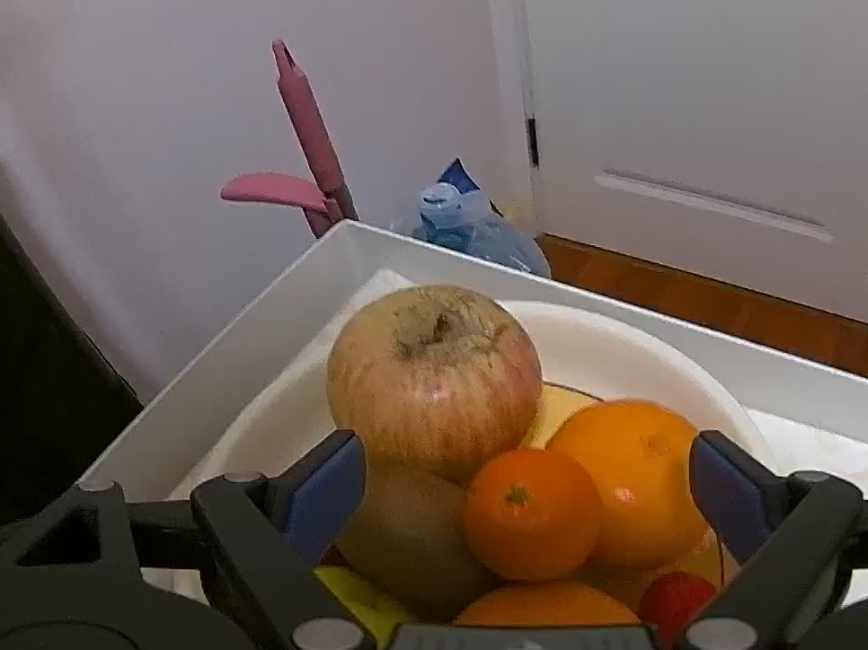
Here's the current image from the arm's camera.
Suppose a fan blew on the white bowl at (658, 352) from the side that faces away from the centre of the picture. Which way would it get pushed, left or right? left
If you push the white bowl at (658, 352) toward the centre of the photo, on which side of it are you, left or right? right
